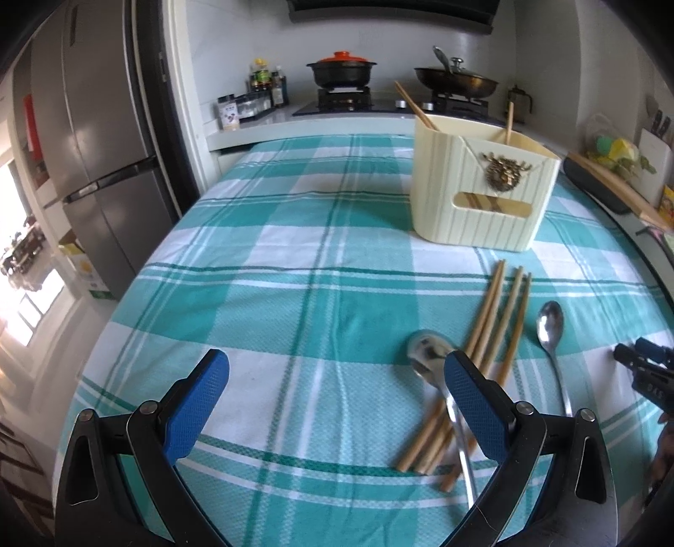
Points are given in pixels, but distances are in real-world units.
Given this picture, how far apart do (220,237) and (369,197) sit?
8.36 inches

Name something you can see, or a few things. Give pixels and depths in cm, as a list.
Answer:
- cream holder (480,189): 21.7 cm

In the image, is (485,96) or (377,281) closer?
(377,281)

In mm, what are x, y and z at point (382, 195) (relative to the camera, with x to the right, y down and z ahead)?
(70, -122, 362)

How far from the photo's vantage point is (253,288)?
240mm

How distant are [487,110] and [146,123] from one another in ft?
3.70

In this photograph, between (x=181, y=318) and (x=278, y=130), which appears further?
(x=278, y=130)

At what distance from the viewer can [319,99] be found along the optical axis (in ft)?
2.43

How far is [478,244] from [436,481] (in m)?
0.24

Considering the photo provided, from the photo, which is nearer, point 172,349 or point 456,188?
point 172,349

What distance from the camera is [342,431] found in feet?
0.48

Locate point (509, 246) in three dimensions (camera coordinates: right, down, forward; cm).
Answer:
(20.4, -3.7, 25.3)

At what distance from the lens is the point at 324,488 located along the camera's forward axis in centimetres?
11.7

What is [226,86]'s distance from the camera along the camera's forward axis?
26.24 inches

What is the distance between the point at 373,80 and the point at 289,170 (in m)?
0.86

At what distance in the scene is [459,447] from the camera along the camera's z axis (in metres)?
0.13

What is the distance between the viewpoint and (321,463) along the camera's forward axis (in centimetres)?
13.0

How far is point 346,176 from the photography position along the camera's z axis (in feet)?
1.37
